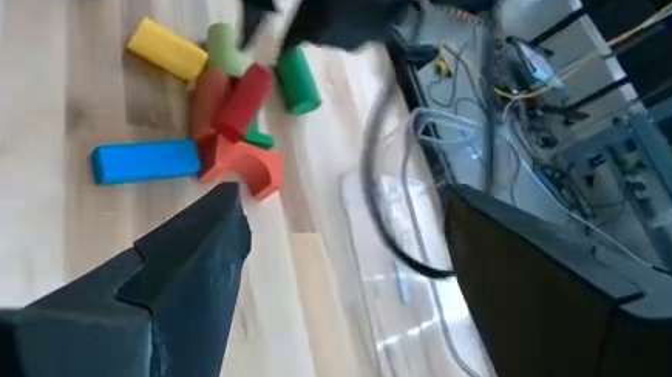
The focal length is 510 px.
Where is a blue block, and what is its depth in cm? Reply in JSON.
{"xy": [127, 163], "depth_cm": 34.6}
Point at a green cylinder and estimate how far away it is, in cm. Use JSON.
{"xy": [302, 98], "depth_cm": 48.0}
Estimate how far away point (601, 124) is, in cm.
268.4
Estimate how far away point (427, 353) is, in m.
0.447
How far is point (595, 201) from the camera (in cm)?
260.7
